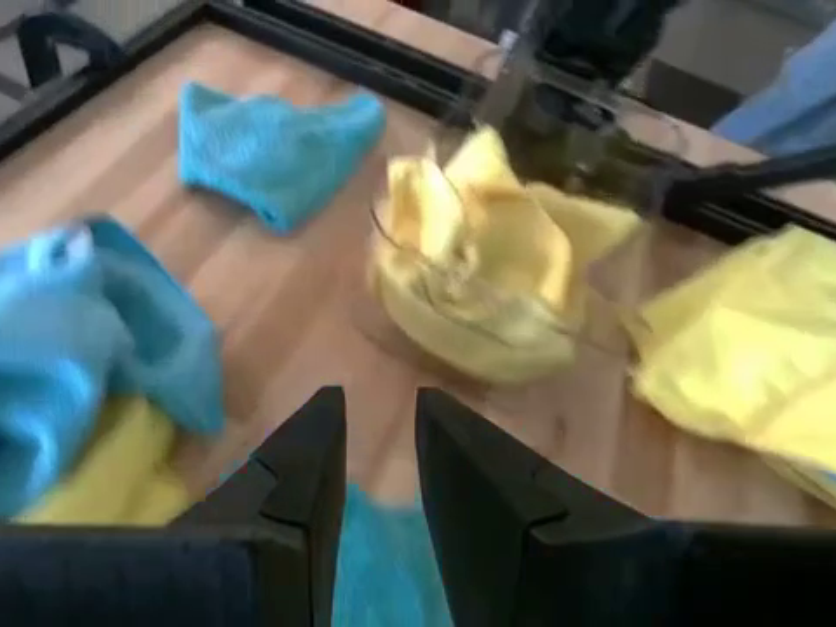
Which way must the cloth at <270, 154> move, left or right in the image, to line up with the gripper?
right

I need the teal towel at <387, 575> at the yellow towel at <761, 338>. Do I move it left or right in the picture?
right

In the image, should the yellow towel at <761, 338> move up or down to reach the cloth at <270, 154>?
up

